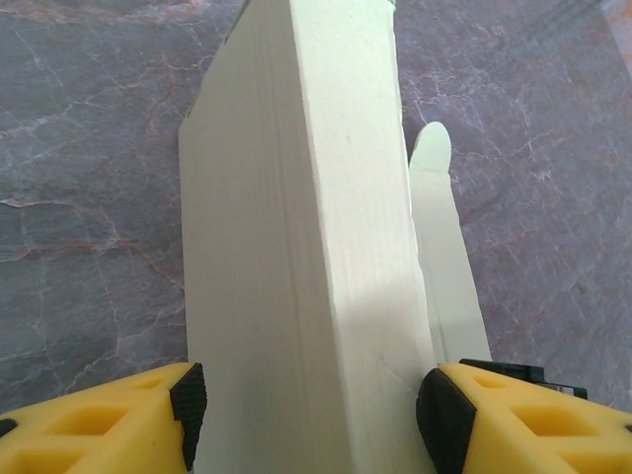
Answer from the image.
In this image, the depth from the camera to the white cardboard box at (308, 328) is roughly 0.08 metres.
